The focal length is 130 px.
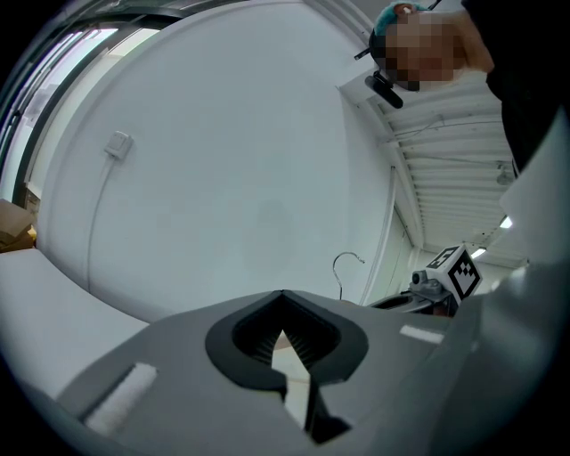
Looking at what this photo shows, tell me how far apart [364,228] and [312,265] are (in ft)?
2.090

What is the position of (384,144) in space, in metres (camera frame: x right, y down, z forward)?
(1.055, -0.868, 1.096)

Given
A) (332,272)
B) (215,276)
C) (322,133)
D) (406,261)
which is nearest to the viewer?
(215,276)

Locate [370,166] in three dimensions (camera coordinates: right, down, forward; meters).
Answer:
(0.786, -0.552, 1.039)

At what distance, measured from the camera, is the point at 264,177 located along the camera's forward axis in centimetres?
54.3

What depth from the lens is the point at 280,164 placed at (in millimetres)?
575

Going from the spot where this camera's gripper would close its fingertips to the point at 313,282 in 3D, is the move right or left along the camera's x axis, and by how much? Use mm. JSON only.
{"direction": "right", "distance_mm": 161}

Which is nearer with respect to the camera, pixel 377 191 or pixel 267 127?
pixel 267 127

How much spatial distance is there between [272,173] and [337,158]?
487 mm

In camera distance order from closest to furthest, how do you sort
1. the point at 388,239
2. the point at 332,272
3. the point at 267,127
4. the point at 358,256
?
the point at 267,127 → the point at 332,272 → the point at 358,256 → the point at 388,239

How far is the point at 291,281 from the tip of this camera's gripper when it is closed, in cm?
60.6

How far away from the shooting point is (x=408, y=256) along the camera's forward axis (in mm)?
3341

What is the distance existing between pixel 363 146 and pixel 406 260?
13.991ft

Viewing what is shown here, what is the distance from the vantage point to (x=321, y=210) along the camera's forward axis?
72.8cm

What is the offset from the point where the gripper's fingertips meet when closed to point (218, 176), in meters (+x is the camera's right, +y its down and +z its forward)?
(-0.251, -0.238, 0.341)

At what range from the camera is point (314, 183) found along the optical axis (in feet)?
2.257

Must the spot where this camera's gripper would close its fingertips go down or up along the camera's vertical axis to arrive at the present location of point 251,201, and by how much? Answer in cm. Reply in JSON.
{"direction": "up", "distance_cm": 15.3}

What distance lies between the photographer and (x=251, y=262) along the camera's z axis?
0.547 metres

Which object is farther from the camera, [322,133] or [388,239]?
[388,239]

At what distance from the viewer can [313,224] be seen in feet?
2.327

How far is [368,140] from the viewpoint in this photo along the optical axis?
3.303 feet

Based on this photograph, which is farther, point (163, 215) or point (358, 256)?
point (358, 256)

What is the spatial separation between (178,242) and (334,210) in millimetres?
797

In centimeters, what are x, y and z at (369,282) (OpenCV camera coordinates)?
(89.9, 59.8, 123.0)

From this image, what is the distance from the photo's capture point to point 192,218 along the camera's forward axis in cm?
42.0

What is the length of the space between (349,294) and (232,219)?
111.4cm

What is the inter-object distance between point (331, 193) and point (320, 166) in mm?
177
